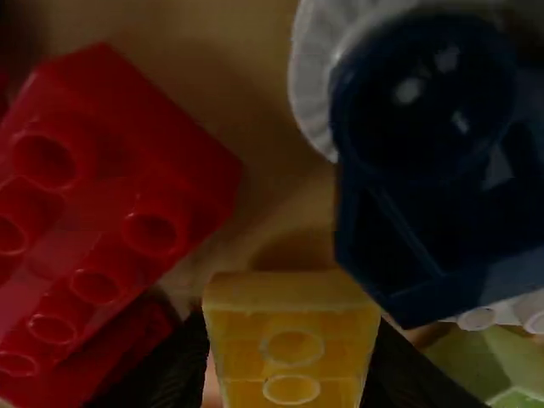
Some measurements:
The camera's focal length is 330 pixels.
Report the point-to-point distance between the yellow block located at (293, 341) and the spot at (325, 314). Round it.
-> 1cm.
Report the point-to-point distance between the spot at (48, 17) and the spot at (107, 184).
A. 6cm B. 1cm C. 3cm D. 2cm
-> C. 3cm
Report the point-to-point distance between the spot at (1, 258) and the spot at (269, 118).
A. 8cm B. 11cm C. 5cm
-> C. 5cm
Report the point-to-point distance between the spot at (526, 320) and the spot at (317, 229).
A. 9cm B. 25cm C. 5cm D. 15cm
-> C. 5cm
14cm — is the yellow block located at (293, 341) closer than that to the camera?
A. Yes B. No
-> A. Yes
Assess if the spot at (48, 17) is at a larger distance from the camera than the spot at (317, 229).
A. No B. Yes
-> A. No
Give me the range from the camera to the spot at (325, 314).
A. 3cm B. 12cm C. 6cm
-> C. 6cm
